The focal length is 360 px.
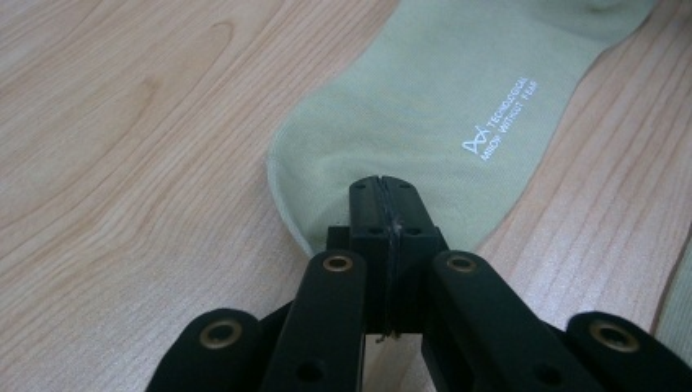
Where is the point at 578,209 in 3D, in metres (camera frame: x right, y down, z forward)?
(0.076, 0.004, 0.115)

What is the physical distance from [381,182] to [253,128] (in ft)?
0.192

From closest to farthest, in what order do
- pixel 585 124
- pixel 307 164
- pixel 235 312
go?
1. pixel 235 312
2. pixel 307 164
3. pixel 585 124

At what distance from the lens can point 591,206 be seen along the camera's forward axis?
115mm

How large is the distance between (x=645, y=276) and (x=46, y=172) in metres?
0.200

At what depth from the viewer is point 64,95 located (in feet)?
0.460

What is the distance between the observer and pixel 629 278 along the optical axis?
0.105 metres

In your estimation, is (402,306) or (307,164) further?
(307,164)

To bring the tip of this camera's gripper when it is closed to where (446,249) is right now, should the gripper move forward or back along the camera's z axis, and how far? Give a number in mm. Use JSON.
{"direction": "back", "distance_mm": 31}

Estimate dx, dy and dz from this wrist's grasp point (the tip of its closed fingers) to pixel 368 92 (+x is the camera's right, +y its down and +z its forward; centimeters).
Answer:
(-0.2, -4.3, 0.8)

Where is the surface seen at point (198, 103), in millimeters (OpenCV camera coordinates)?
(-57, -36, 137)

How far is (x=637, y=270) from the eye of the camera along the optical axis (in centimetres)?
10.6

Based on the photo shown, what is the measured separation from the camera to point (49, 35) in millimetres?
155

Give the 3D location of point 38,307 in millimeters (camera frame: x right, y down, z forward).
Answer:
(-92, 33, 105)

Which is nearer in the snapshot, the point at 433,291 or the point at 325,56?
the point at 433,291

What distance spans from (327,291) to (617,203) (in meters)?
0.108

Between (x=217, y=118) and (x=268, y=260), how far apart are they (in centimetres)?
6.0

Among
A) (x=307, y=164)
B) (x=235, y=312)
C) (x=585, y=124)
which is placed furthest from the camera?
(x=585, y=124)

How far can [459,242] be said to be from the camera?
106 millimetres

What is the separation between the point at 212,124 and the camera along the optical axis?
0.435 ft

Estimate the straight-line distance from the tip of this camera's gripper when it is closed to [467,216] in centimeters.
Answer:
2.9

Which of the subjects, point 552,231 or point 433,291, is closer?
point 433,291

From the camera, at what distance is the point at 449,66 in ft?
0.463

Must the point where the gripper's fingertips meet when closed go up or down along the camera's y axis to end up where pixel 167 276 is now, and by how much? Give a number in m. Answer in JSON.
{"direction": "down", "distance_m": 0.017}

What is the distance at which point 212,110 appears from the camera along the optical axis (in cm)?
13.5

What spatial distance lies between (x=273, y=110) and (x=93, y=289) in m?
0.083
